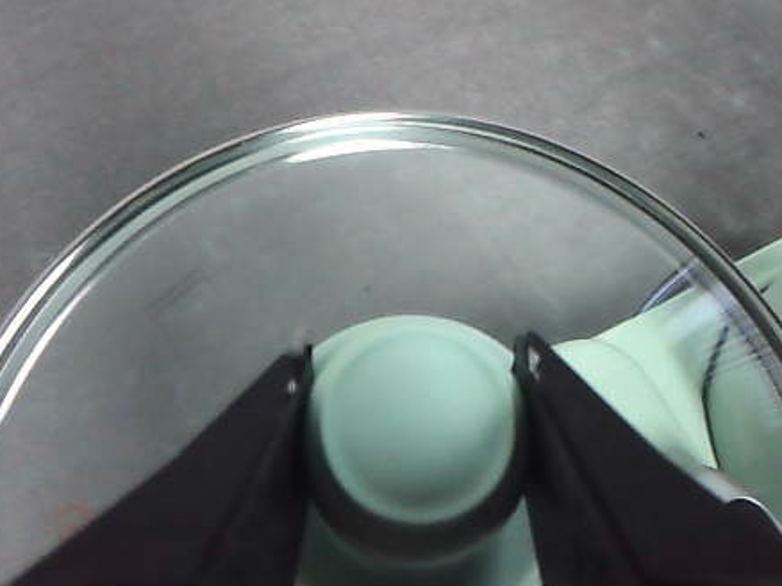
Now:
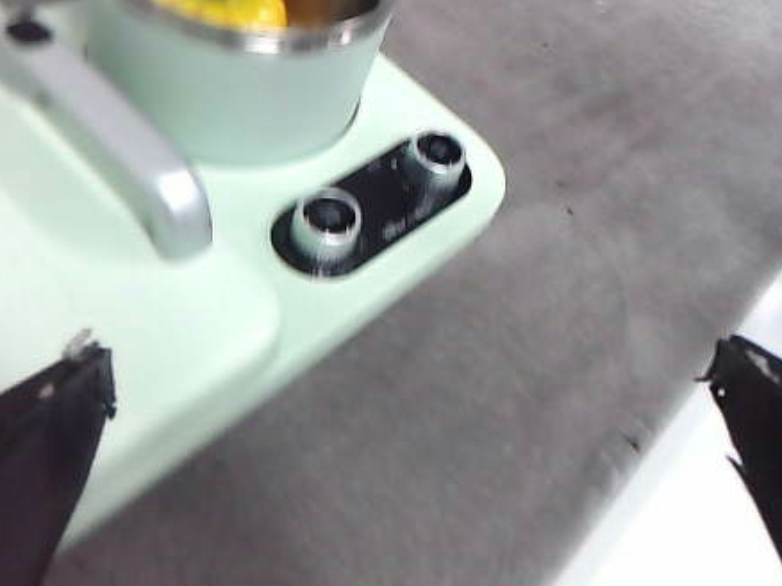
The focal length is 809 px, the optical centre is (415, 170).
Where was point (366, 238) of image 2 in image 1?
out of view
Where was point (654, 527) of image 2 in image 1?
out of view
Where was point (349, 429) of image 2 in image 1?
out of view
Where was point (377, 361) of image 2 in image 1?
out of view
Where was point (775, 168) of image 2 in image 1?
out of view
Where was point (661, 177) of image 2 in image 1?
out of view
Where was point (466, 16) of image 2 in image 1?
out of view
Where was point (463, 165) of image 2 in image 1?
out of view
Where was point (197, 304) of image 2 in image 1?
out of view
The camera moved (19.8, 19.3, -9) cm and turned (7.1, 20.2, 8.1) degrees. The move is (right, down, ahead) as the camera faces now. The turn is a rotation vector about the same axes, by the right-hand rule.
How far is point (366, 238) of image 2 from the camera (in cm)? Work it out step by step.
Same point in image 1: out of view, so can't triangulate
Depth ≈ 40.6 cm
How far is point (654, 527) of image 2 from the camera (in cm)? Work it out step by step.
Same point in image 1: out of view, so can't triangulate
Depth ≈ 40.9 cm
